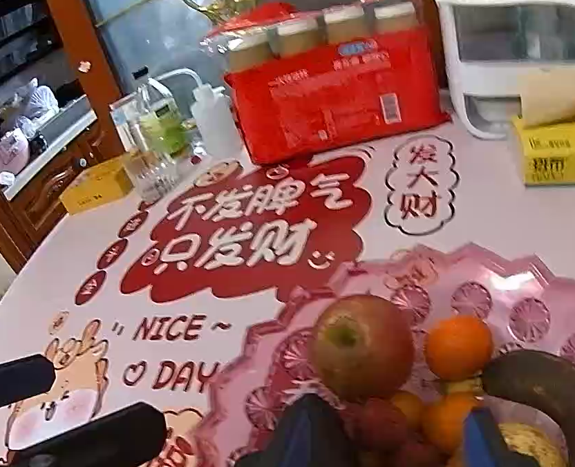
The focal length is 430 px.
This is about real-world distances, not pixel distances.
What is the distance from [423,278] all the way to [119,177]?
647 mm

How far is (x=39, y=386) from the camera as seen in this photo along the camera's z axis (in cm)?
17.3

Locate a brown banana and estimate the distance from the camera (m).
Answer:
(564, 392), 0.176 m

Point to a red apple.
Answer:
(361, 345)

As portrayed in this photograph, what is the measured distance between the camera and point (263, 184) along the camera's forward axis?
59.0 cm

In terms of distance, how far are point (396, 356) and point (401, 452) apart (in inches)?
2.15

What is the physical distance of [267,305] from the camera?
39.3cm

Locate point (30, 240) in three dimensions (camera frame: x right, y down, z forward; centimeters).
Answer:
(-100.9, -2.3, 142.5)

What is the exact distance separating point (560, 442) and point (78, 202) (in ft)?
2.87

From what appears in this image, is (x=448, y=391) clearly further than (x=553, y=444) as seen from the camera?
Yes

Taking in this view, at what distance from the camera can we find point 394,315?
23.5 cm

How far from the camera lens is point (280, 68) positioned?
0.54 meters

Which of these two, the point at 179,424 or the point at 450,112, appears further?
the point at 450,112

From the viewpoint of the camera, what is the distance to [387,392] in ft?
0.75

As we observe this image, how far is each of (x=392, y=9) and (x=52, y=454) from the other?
58.2 cm

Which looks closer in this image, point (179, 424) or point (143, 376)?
point (179, 424)

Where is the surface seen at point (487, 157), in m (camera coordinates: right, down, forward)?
(0.241, -0.102, 0.477)

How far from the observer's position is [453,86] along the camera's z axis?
507 mm

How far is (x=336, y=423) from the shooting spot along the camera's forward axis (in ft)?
0.69
